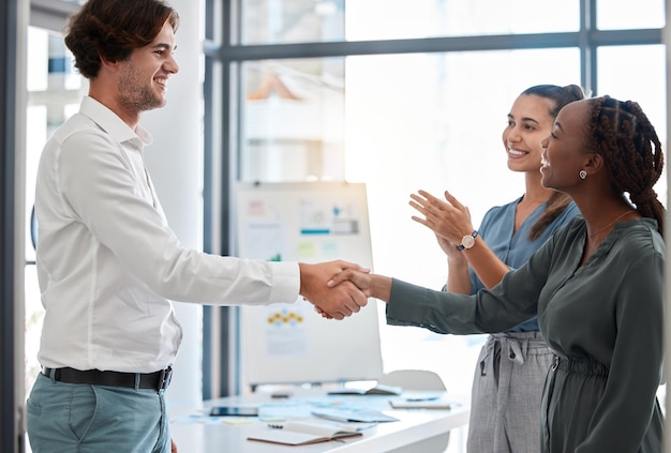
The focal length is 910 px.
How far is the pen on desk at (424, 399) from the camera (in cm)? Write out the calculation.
Endpoints: (406, 400), (439, 398)
True span ≈ 15.7 cm
Span in pixels = √((439 − 406)² + (400 − 398)²) = 33 px
Depth = focal length × true span / span in pixels = 910 × 15.7 / 33 = 432.9 cm
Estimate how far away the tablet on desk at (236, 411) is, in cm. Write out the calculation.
Endpoints: (209, 411), (258, 411)
True span ≈ 21.1 cm
Span in pixels = 258 − 209 = 49 px
Depth = focal length × true span / span in pixels = 910 × 21.1 / 49 = 391.9 cm
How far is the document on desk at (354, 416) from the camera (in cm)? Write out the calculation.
Endpoints: (311, 414), (396, 417)
True span ≈ 34.7 cm
Span in pixels = √((396 − 311)² + (417 − 414)²) = 85 px
Depth = focal length × true span / span in pixels = 910 × 34.7 / 85 = 371.5 cm
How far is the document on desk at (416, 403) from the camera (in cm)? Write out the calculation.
Endpoints: (389, 403), (450, 403)
True span ≈ 27.8 cm
Span in pixels = 450 − 389 = 61 px
Depth = focal length × true span / span in pixels = 910 × 27.8 / 61 = 414.7 cm
